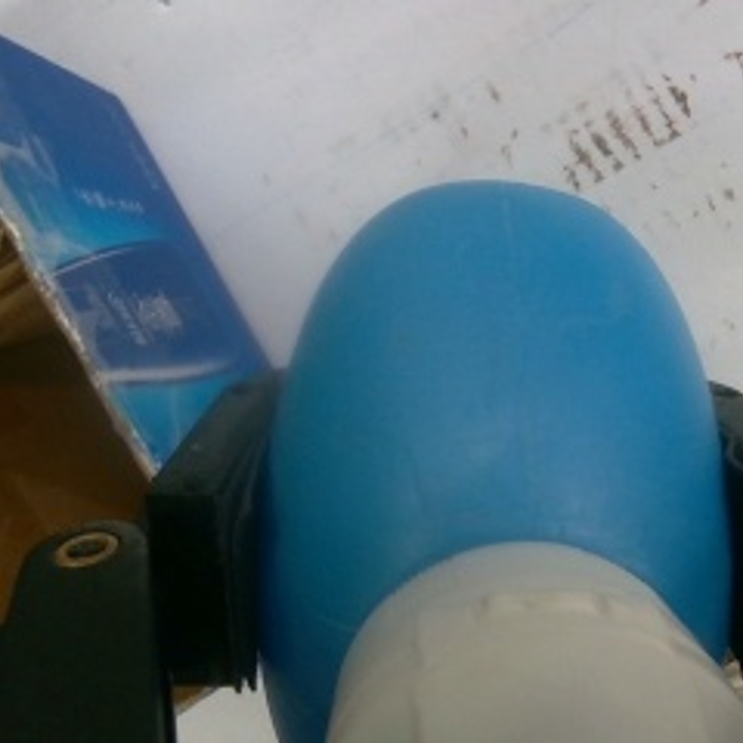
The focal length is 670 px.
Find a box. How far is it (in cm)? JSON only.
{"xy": [4, 342], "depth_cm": 30.9}
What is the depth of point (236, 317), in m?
0.354
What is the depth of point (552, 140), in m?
0.348
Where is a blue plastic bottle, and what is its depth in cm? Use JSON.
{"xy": [496, 416], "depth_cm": 7.4}
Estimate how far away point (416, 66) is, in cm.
34.4
